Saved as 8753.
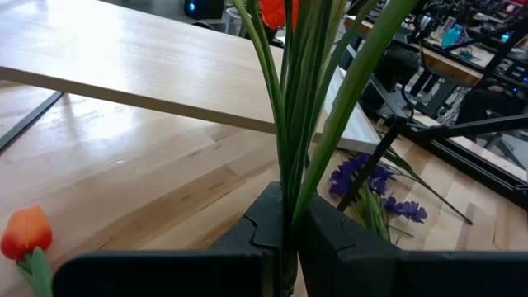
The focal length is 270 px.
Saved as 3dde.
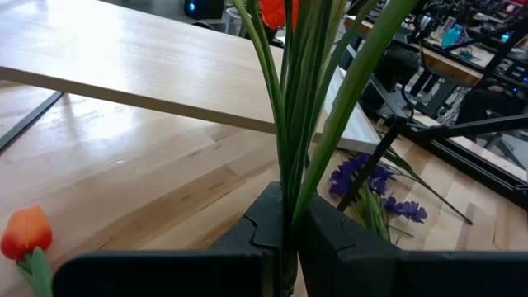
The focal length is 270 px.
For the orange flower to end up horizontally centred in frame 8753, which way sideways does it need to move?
right

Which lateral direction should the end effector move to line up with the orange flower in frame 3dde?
left

